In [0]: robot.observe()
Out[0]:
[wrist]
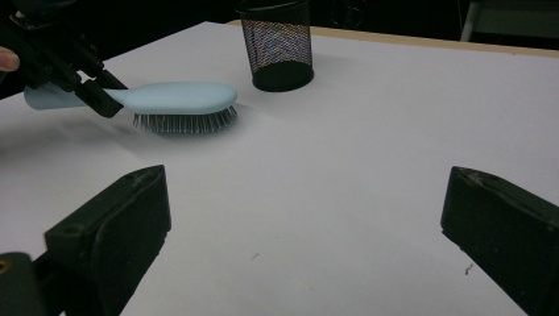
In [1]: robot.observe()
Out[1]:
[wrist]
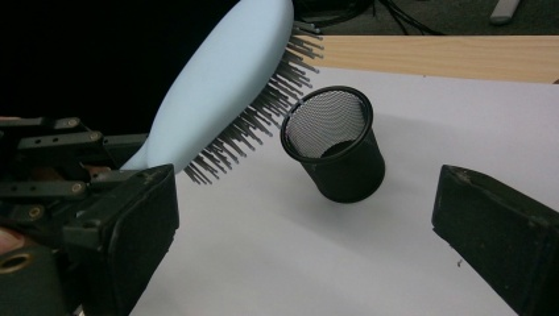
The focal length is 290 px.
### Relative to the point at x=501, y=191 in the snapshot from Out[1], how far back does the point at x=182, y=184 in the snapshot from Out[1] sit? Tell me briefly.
38.8 cm behind.

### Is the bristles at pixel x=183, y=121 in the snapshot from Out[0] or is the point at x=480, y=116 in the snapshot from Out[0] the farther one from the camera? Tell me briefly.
The bristles at pixel x=183, y=121 in the snapshot from Out[0], by depth.

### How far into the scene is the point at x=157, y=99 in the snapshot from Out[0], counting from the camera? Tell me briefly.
Depth: 29.1 cm.

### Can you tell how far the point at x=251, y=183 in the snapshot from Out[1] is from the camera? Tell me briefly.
Close to 39.9 cm.

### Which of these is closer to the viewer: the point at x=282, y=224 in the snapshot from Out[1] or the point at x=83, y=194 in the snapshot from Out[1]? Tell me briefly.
I'd say the point at x=83, y=194 in the snapshot from Out[1].

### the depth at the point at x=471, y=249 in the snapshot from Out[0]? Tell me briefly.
The point at x=471, y=249 in the snapshot from Out[0] sits about 8.1 cm away.

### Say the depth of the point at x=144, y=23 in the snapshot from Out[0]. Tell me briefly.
Its depth is about 121.4 cm.

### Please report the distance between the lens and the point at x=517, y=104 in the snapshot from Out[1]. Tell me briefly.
Roughly 29.5 cm from the viewpoint.

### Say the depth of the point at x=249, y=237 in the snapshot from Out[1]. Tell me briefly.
Maybe 35.4 cm.

